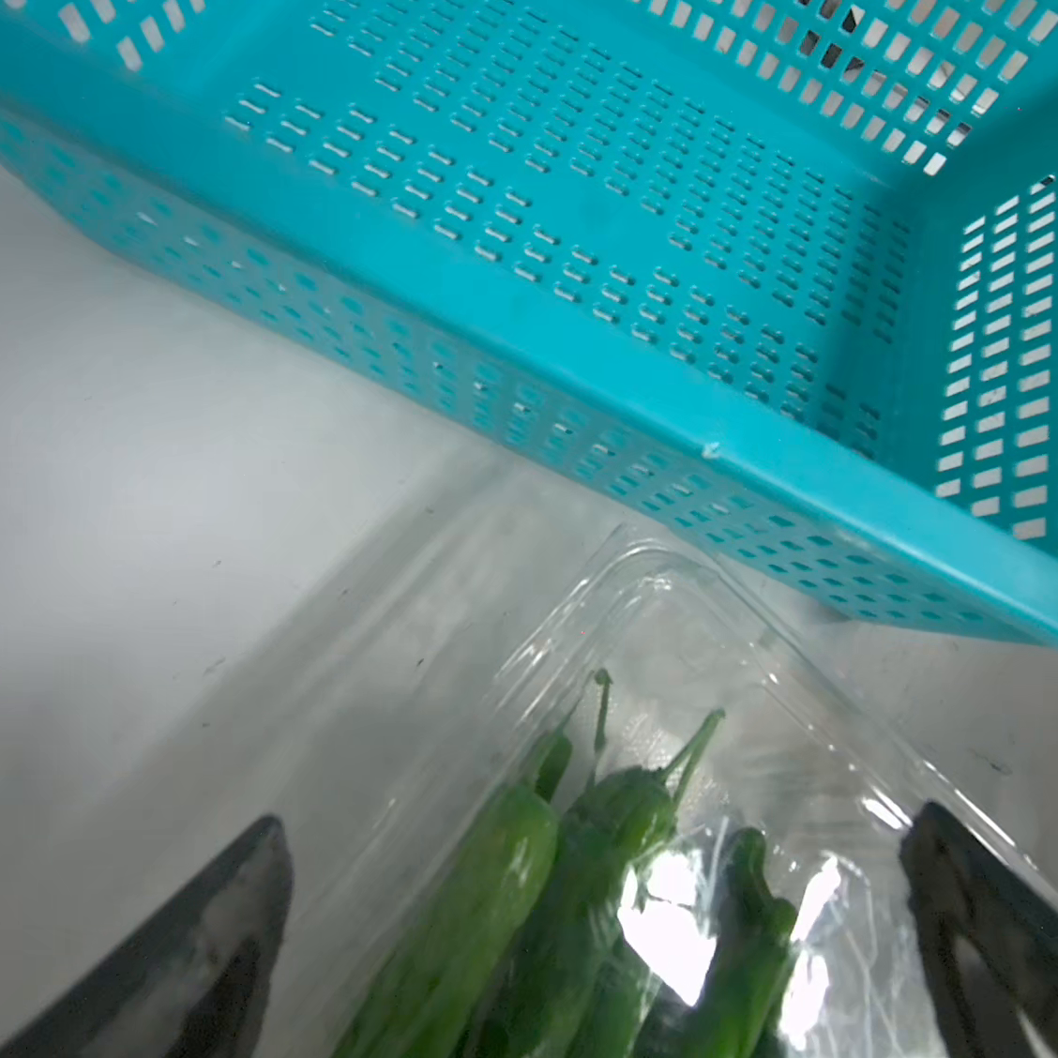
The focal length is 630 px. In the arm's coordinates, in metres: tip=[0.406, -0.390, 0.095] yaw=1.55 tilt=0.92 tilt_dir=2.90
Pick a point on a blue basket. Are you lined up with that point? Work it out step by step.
Blue basket: pixel (833, 233)
Where the gripper would land if lowered straight down: (509, 821)
Offset right in the picture ~ 0.126 m
Offset up in the picture ~ 0.207 m
Picture right, in the arm's axes = (cos(yaw), sin(yaw)) = (cos(1.55), sin(1.55)) = (0.021, 1.000)
Picture up, in the arm's axes = (-sin(yaw), cos(yaw)) = (-1.000, 0.021)
Move = offset right * picture right + offset up * picture up = 0.126 * (0.021, 1.000) + 0.207 * (-1.000, 0.021) = (-0.204, 0.130) m
Target = tip + move = (0.406, -0.390) + (-0.204, 0.130) = (0.202, -0.260) m
Length of the move = sqrt((-0.204)**2 + 0.130**2) = 0.242 m
Lined up (within 0.02 m)? 0.242 >= 0.02, so no
